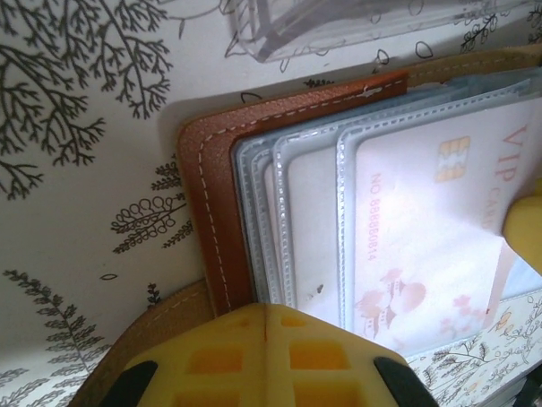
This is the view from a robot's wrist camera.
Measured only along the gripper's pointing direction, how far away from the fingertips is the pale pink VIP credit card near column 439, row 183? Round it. Moving straight along its axis, the tool tip reaches the level of the pale pink VIP credit card near column 439, row 183 after 1 centimetre.
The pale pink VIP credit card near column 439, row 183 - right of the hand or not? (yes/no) yes
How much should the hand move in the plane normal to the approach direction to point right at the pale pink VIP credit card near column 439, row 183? To line the gripper up with the pale pink VIP credit card near column 439, row 183 in its own frame, it should move 1.7 inches to the right and 1.4 inches up.
